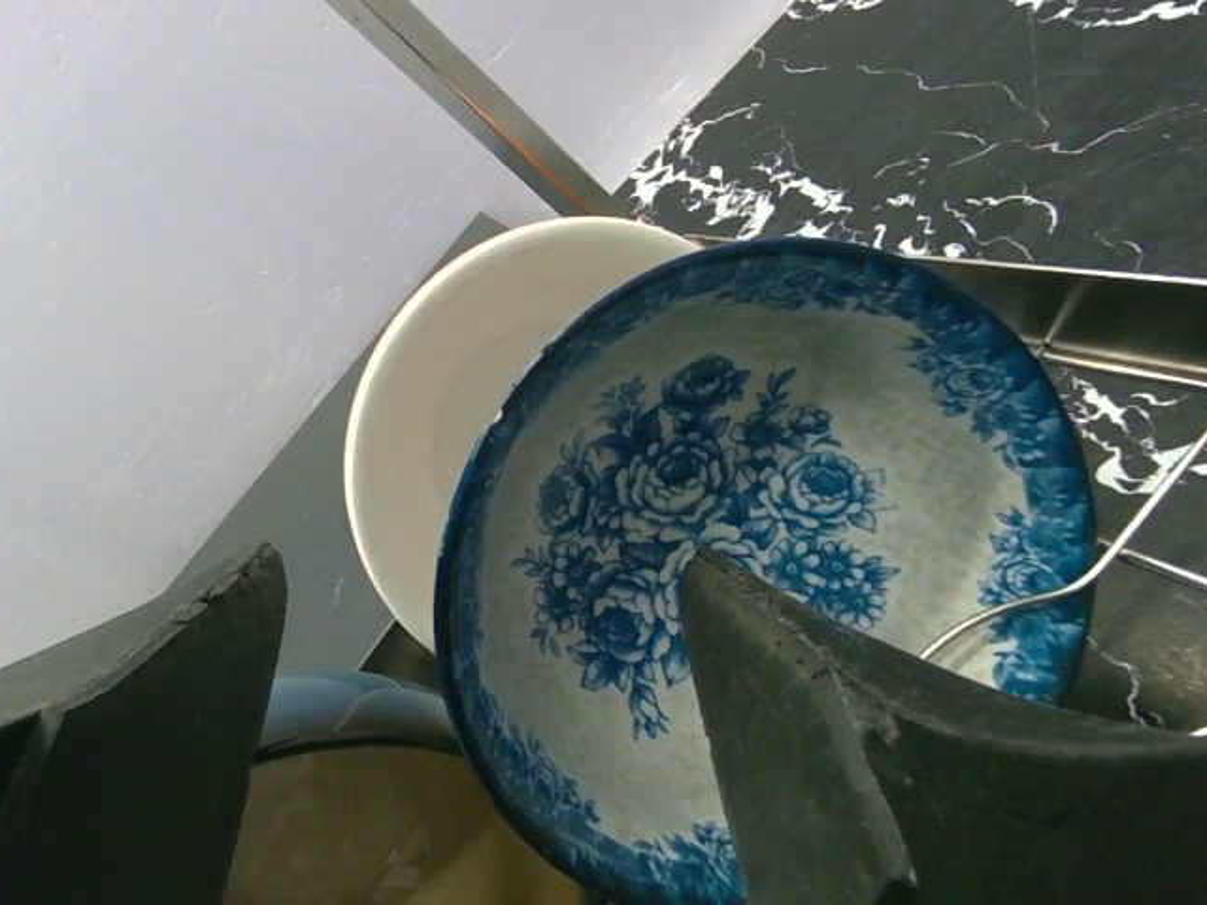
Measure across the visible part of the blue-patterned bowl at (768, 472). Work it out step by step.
True size ≈ 11.4 cm
Edge pixels: (483, 781), (976, 301)
Size in pixels = √((976 − 483)² + (781 − 301)²) = 688 px
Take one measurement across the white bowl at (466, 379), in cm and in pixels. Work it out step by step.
True size ≈ 9.5 cm
Edge pixels: (361, 558), (589, 216)
Size in pixels = √((589 − 361)² + (558 − 216)²) = 411 px
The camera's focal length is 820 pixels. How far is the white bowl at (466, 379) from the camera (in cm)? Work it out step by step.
Depth = focal length × true size / size in pixels = 820 × 9.5 / 411 = 19.0 cm
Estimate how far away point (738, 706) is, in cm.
11.5
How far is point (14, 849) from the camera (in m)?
0.065
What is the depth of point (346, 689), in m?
0.166
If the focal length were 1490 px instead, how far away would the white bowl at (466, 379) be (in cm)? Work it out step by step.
Depth = focal length × true size / size in pixels = 1490 × 9.5 / 411 = 34.4 cm
